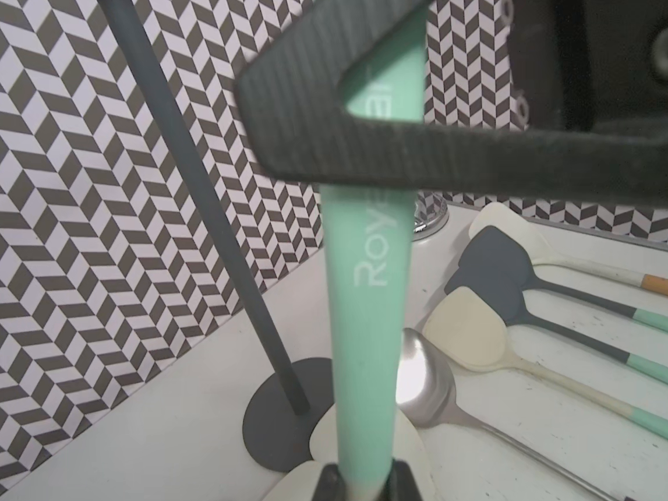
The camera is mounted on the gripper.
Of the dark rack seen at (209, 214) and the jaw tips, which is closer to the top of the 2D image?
The dark rack seen at (209, 214) is closer to the top edge than the jaw tips.
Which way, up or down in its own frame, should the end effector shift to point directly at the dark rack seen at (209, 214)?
Shift down.
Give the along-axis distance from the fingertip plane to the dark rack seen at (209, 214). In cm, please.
Still 23.2 cm.
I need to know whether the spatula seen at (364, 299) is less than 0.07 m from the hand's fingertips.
yes
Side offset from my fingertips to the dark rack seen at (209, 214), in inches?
Estimate: 4.3 in left.
